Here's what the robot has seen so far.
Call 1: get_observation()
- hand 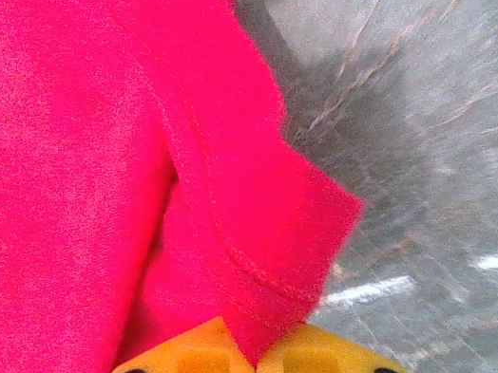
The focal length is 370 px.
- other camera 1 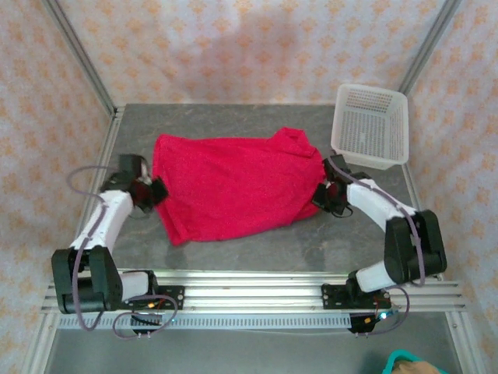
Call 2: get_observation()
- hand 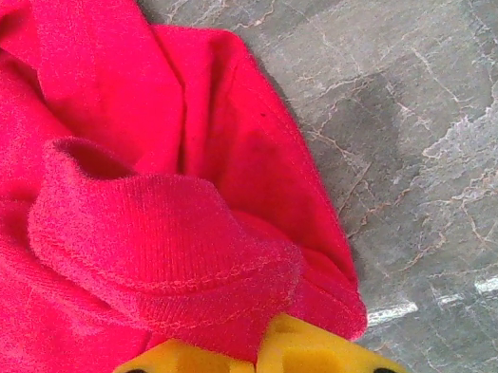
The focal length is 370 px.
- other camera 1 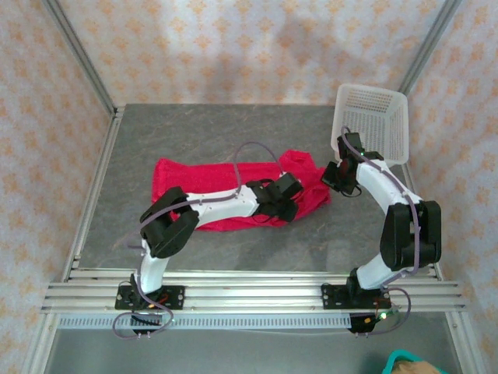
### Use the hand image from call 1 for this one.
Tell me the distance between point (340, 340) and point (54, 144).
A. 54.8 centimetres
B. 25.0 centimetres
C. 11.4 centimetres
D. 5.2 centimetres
C

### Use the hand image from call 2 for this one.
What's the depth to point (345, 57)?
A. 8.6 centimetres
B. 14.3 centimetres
B

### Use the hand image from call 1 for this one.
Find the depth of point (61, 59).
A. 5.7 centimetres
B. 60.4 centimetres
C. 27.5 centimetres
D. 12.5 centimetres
D

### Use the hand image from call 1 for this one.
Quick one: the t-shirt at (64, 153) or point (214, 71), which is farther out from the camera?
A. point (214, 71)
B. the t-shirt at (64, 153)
B

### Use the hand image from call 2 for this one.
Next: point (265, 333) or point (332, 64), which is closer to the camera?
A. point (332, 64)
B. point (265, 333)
B

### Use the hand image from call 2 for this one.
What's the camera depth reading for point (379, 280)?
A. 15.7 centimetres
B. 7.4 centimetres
A

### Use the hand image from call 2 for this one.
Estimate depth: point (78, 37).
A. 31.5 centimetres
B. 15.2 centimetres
B

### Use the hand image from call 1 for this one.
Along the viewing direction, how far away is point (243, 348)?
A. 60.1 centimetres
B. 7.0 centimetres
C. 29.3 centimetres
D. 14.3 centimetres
B

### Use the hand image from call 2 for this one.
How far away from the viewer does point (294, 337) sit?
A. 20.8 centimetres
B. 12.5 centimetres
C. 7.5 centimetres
C

